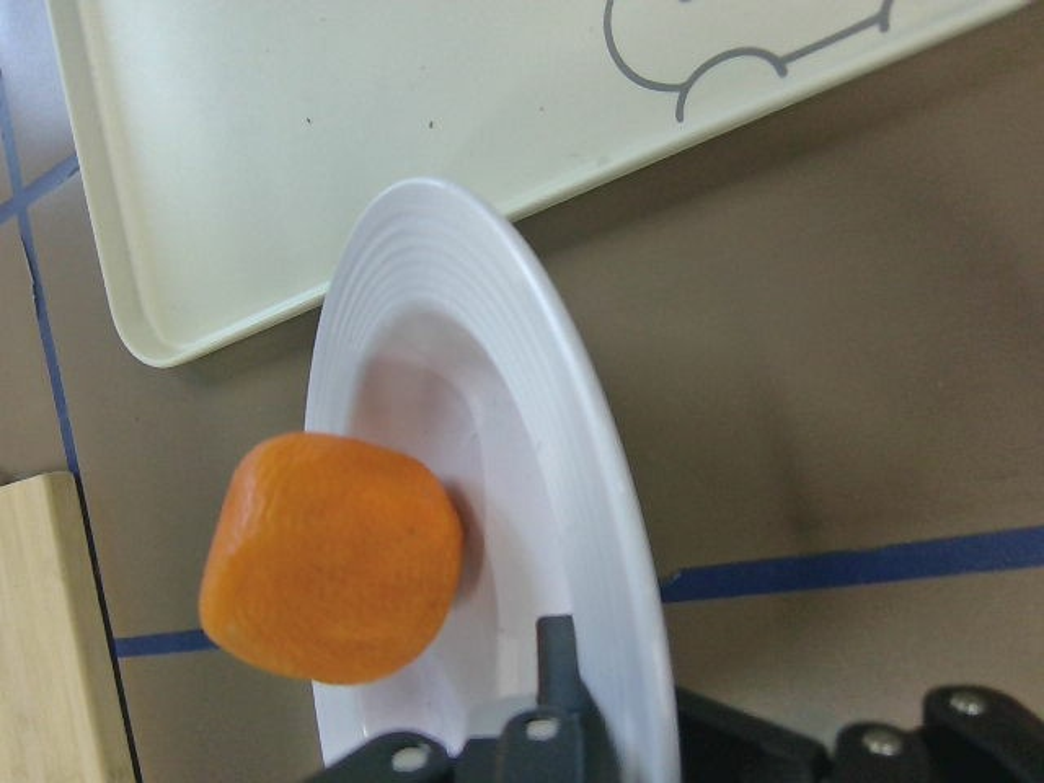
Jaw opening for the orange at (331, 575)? 0.069m
